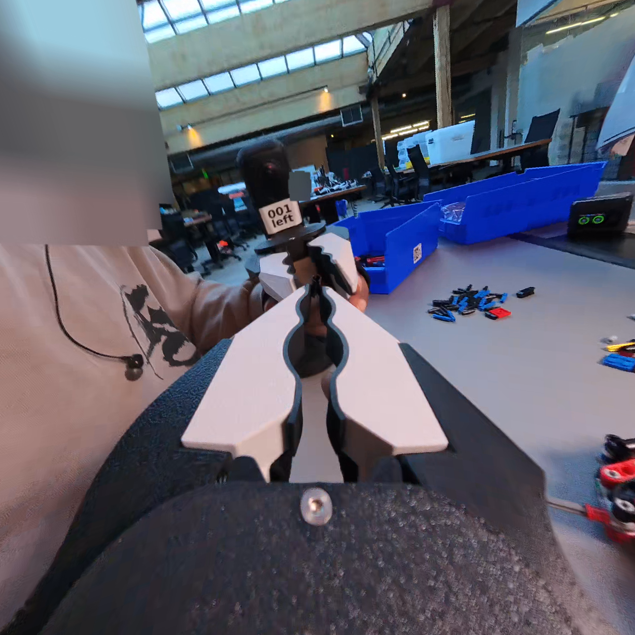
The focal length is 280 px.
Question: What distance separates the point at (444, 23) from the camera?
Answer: 421.6 cm

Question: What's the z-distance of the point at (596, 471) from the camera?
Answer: 16.7 cm

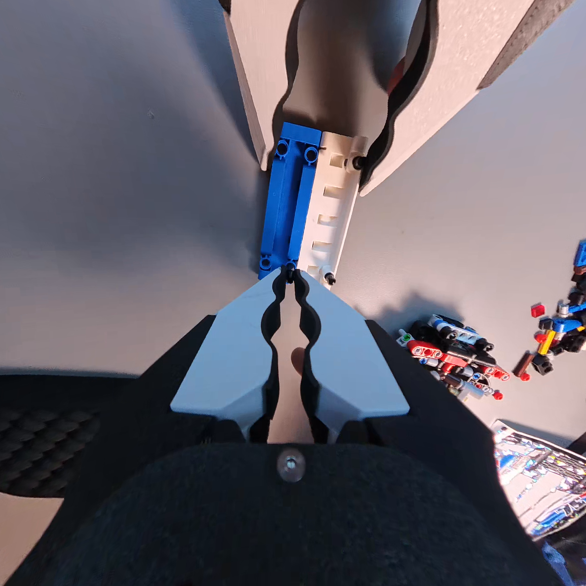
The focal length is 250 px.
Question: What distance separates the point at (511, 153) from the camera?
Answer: 14.7 cm

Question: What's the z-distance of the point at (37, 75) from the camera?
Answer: 11.7 cm

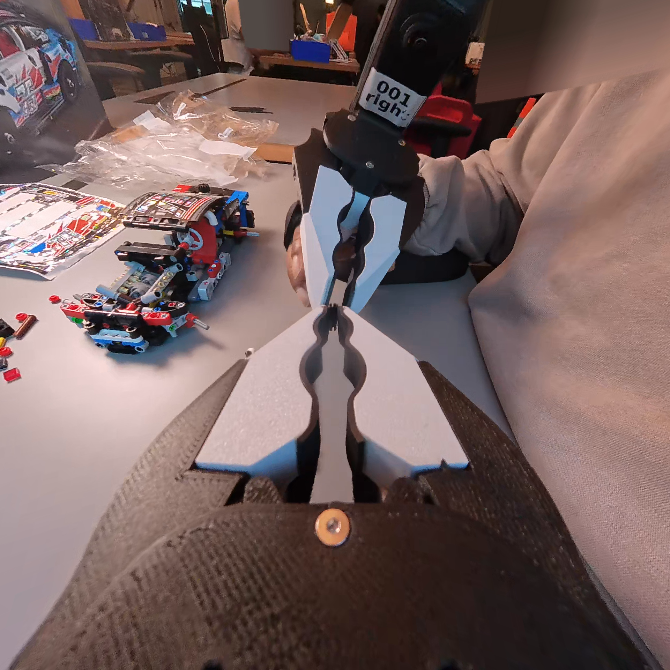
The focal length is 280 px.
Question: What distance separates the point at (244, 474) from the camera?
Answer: 6.3 cm

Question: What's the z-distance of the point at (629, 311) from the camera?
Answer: 15.9 cm

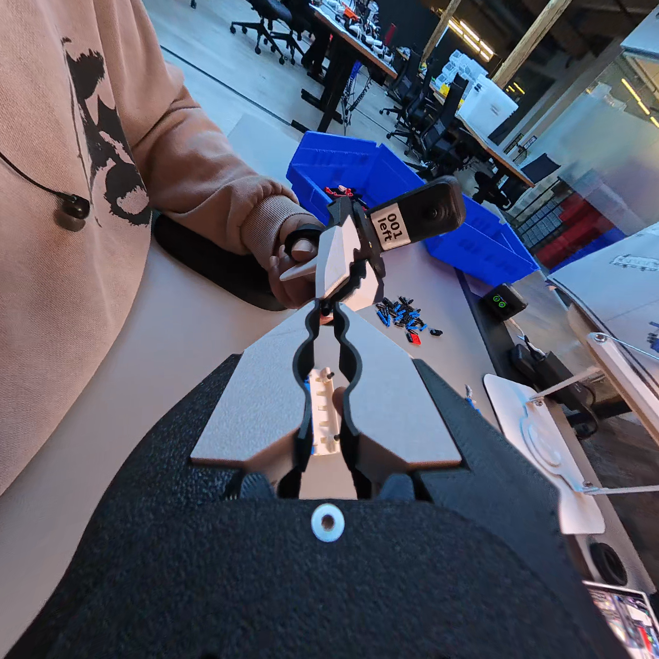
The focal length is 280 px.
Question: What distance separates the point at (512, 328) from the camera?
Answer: 66.6 cm

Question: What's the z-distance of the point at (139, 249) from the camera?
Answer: 25.3 cm

